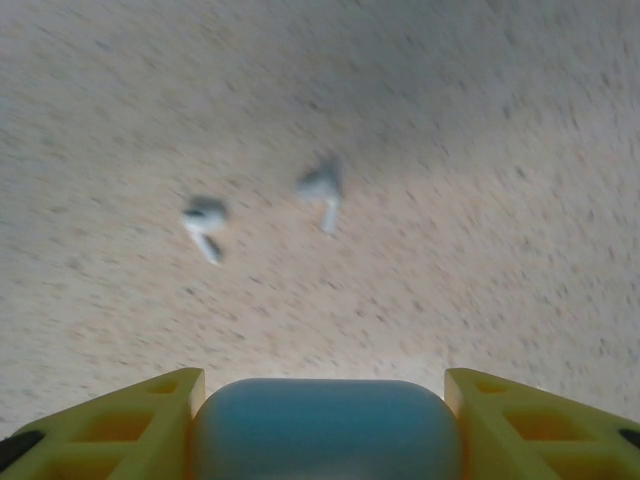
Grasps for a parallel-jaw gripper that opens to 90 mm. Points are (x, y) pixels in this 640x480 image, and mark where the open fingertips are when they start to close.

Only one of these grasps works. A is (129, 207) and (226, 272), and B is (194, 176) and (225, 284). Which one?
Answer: B

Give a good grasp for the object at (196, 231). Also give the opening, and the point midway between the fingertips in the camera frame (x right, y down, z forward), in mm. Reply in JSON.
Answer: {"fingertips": [[156, 197], [261, 248]], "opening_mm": 66, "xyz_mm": [-62, -12, 215]}

